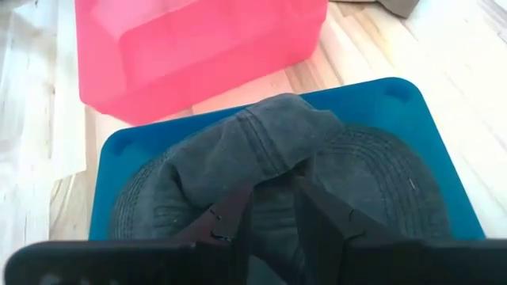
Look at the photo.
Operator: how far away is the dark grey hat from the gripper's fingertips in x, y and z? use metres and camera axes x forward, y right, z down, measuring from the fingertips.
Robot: (0.027, 0.000, -0.011)
